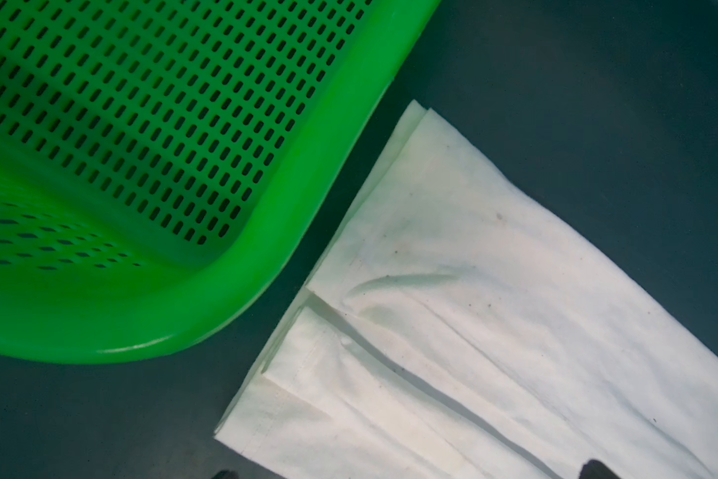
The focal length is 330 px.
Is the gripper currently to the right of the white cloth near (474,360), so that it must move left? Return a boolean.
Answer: False
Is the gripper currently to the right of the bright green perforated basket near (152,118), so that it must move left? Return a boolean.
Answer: True
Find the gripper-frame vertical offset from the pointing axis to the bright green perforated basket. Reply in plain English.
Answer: In the gripper's frame, the bright green perforated basket sits relative to its pointing line, up or down, at 79 mm up.
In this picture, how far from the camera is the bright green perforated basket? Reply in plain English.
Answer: From where the picture was taken, the bright green perforated basket is about 184 mm away.
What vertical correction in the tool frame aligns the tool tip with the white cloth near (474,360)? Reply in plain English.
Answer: The up/down move of the end effector in its own frame that lines it up with the white cloth near (474,360) is 58 mm down.
